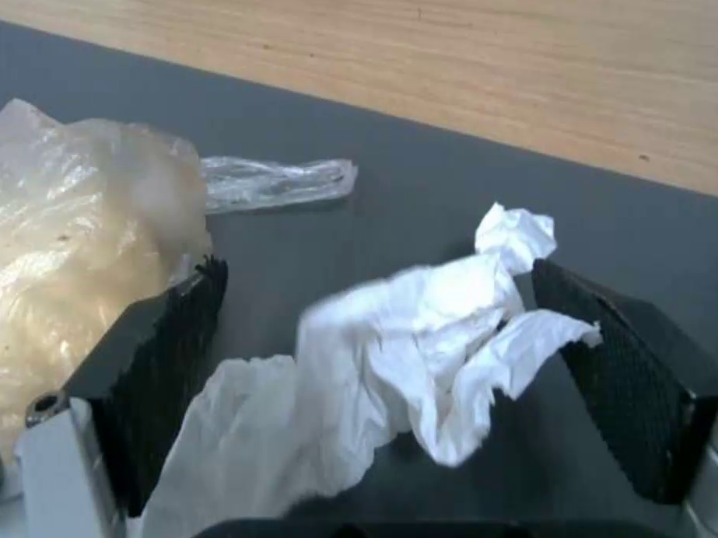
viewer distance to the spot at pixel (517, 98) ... 220 mm.
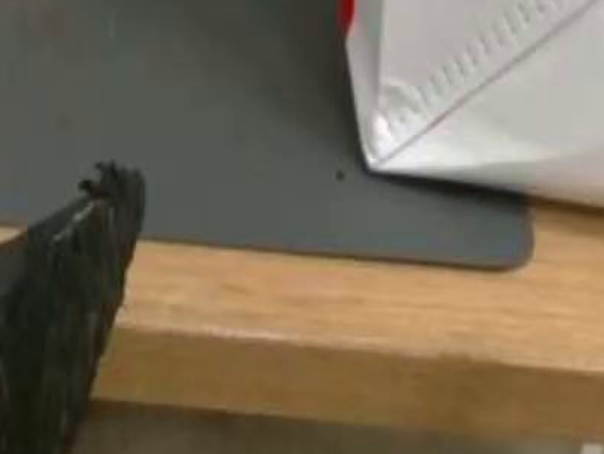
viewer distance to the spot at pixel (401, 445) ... 1380 mm.
